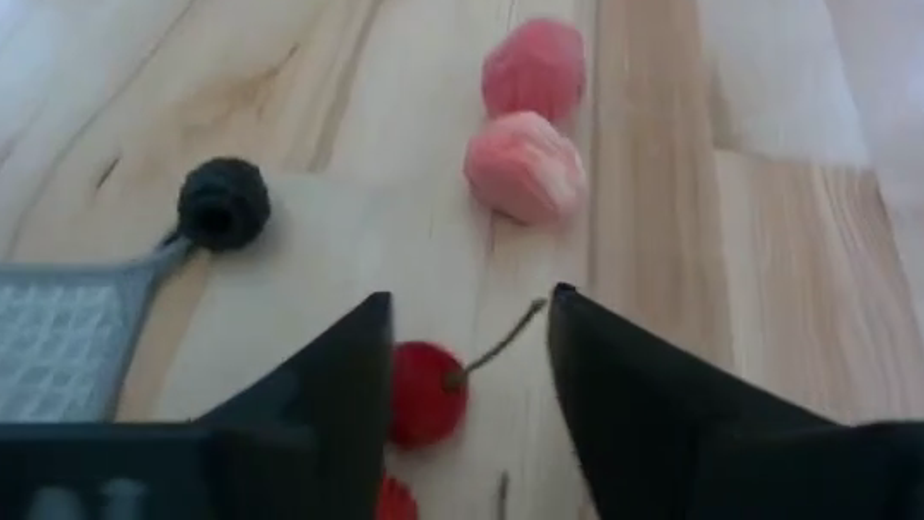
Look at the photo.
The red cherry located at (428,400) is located 0.02 meters from the end effector's fingertips.
